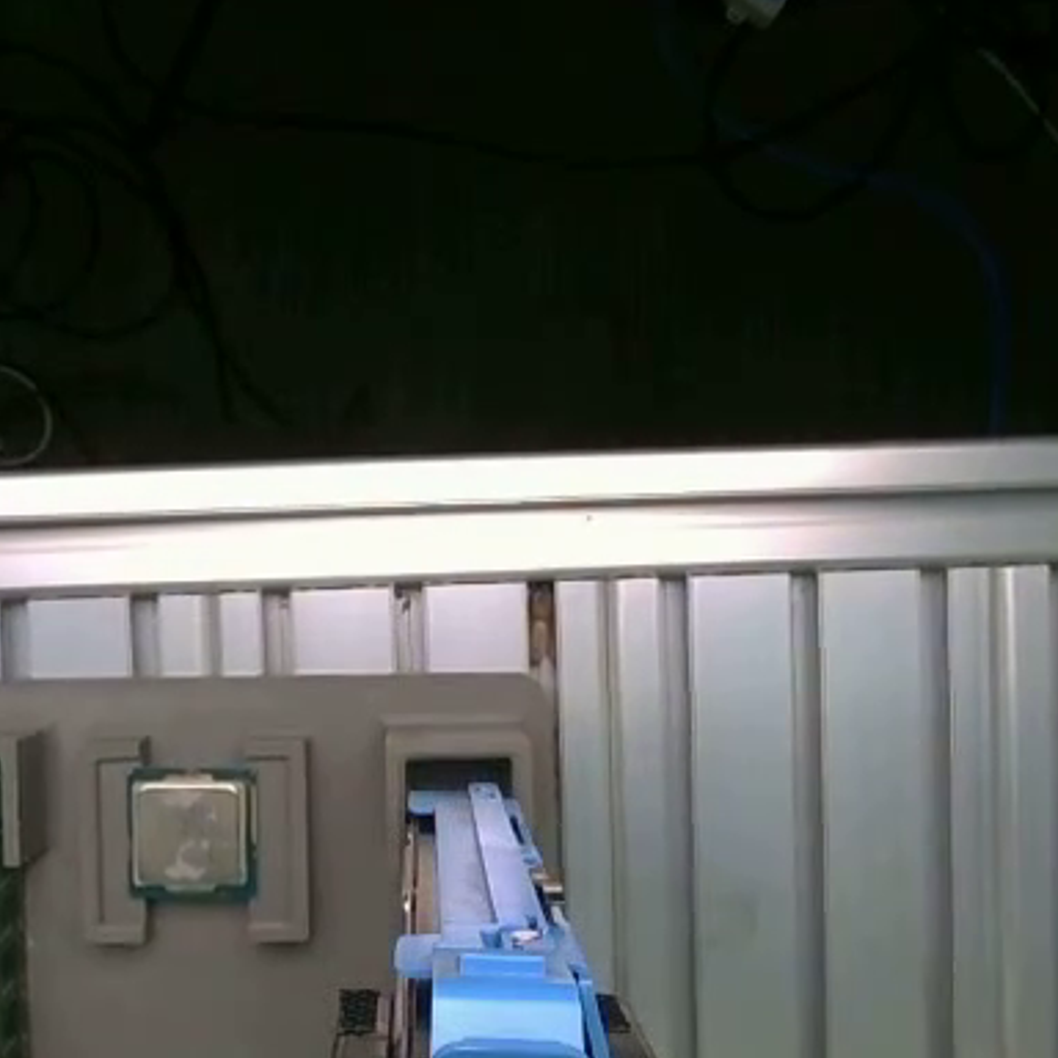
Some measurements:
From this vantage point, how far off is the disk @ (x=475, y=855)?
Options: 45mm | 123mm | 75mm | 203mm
203mm
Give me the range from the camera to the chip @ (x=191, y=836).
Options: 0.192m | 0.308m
0.308m
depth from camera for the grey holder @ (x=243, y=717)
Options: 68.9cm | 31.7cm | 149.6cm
31.7cm
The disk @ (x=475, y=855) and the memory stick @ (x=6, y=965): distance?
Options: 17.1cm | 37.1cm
17.1cm
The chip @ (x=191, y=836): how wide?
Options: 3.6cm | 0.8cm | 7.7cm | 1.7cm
3.6cm
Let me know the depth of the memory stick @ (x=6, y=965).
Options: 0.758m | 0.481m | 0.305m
0.305m
